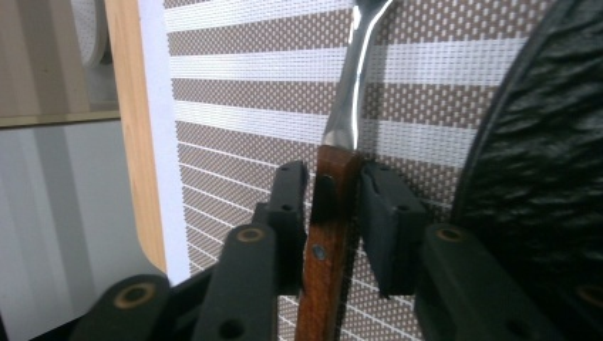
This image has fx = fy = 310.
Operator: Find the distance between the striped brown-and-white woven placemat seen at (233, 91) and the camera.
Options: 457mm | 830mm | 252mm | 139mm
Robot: 139mm
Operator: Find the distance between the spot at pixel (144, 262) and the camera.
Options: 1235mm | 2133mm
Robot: 1235mm
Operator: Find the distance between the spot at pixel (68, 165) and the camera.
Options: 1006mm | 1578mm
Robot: 1006mm
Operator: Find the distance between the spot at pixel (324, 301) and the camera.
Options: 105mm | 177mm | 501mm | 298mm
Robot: 105mm
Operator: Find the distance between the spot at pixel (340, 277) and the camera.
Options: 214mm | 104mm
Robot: 104mm
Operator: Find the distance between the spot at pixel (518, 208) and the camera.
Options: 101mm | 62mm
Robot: 62mm
